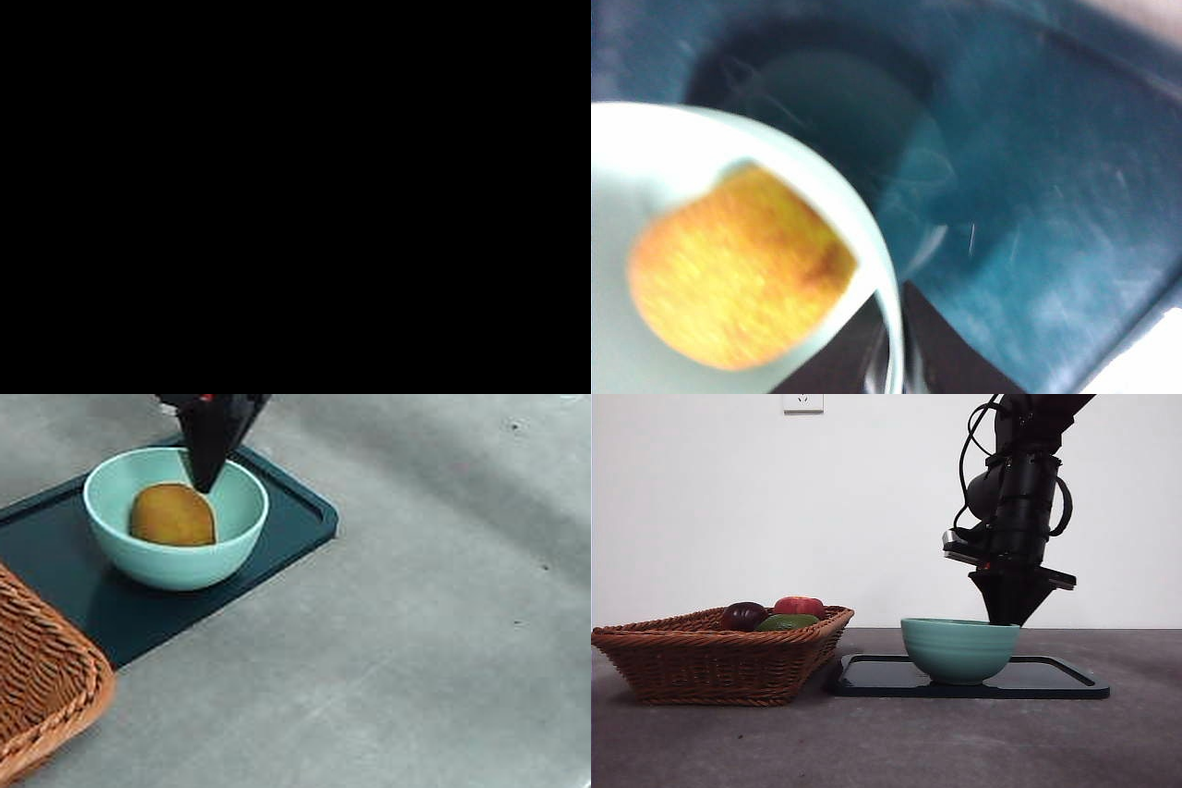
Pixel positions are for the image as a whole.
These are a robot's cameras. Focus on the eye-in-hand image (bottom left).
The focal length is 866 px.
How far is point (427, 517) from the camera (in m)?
0.696
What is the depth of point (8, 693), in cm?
49.8
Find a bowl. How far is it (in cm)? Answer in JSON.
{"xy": [119, 502], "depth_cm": 60.0}
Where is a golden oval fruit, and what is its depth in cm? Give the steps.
Location: (171, 513)
Edges: (130, 514), (213, 514)
Apparent span = 213 - 130 = 83 px
True span ≈ 5.5 cm
Distance from the camera = focal length * true span / apparent span = 866 * 5.5 / 83 = 57.4 cm
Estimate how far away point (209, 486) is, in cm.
59.2
